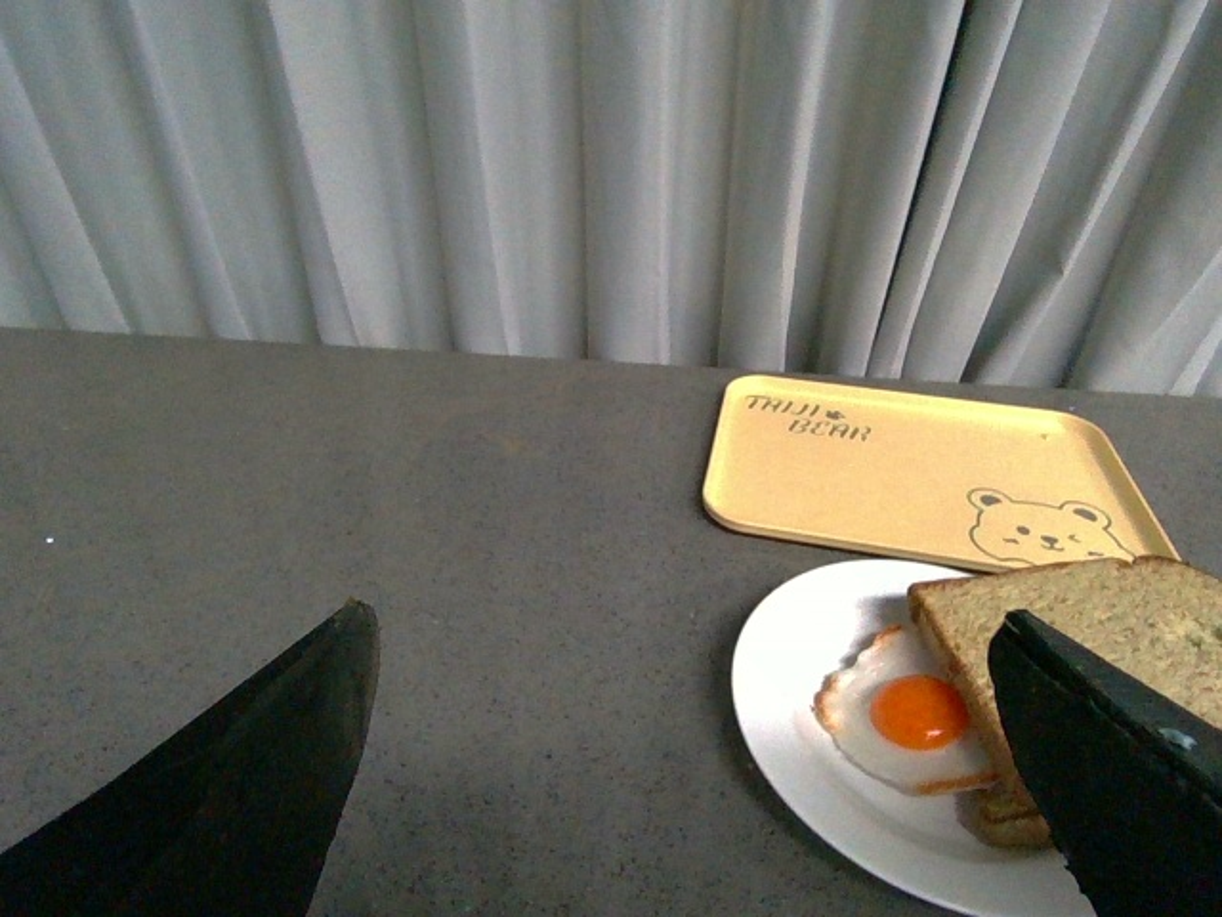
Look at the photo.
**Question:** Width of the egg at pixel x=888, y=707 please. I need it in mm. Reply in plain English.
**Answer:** I'd say 59 millimeters.

